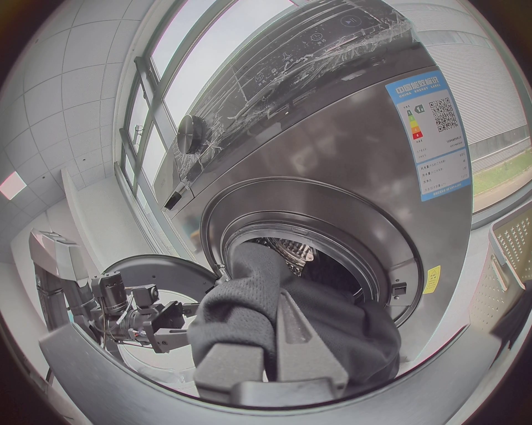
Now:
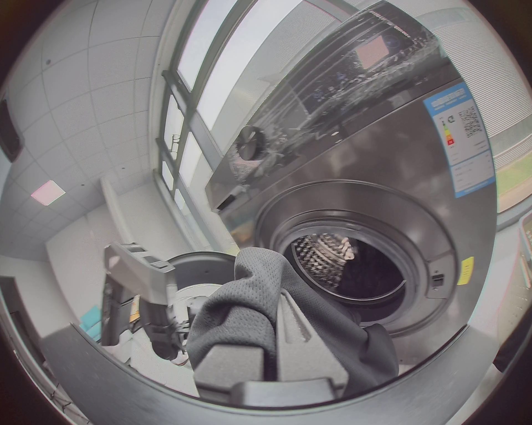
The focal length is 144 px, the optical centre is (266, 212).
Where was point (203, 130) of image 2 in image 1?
[168, 122]
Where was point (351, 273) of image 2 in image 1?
[310, 275]
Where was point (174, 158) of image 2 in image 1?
[137, 150]
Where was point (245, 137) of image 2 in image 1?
[185, 128]
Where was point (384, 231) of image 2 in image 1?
[336, 237]
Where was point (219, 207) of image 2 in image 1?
[166, 206]
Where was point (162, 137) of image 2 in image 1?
[127, 128]
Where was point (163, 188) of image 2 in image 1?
[125, 183]
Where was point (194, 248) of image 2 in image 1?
[155, 250]
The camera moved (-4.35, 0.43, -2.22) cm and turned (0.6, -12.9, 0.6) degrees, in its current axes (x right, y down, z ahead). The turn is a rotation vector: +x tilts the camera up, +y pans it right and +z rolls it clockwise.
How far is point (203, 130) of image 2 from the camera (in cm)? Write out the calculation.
Match in image 1: (168, 122)
Lens distortion: too large to triangulate
Estimated depth: about 134.0 cm
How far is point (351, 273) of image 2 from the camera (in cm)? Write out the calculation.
Match in image 1: (310, 275)
Lens distortion: too large to triangulate
Estimated depth: about 45.8 cm
